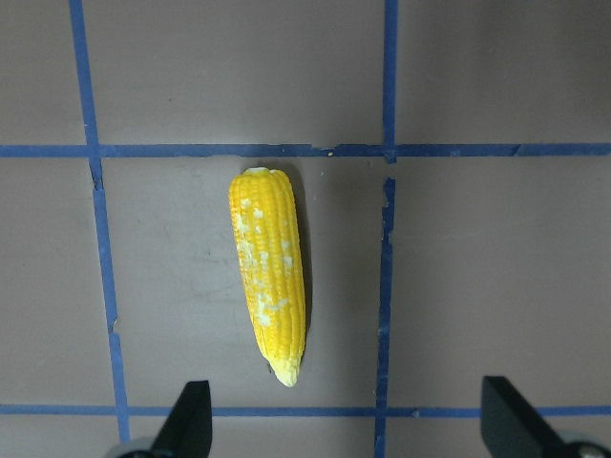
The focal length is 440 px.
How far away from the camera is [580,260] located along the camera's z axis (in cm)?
37.7

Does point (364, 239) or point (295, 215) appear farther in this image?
point (364, 239)

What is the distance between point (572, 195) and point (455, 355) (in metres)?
0.169

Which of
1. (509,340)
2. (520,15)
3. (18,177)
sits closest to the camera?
(520,15)

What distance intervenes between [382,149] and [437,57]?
0.080m

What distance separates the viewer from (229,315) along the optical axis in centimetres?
39.1

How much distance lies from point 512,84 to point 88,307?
39.8 cm

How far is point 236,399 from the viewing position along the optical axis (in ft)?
1.348

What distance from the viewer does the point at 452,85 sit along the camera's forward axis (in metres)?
0.344

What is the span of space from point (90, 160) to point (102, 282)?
0.105m

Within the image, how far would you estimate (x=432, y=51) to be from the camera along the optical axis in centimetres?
33.8

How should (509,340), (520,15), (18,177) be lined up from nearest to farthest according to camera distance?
(520,15)
(18,177)
(509,340)

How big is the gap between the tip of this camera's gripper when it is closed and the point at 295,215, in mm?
195

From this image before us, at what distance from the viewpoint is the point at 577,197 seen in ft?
1.195

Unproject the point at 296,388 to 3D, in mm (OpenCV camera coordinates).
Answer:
(-11, 146, 408)

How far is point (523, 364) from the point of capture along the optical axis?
15.79 inches

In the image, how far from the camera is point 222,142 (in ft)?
1.164

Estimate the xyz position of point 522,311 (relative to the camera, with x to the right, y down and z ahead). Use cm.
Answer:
(18.8, 7.1, 38.9)

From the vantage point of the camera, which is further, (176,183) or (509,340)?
(509,340)

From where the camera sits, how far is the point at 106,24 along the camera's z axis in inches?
13.15

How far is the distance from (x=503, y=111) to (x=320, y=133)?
145 mm

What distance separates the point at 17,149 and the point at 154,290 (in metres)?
0.158

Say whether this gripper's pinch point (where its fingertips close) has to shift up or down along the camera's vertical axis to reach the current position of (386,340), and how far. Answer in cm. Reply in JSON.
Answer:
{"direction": "down", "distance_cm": 4.0}

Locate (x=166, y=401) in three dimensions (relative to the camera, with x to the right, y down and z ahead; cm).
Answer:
(-13.1, 15.9, 41.1)

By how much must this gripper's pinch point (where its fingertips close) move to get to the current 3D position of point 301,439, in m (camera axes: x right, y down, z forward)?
(-0.019, 0.141, 0.260)

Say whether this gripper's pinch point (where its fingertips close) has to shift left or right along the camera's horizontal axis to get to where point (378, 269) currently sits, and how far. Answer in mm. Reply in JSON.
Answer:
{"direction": "right", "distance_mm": 48}
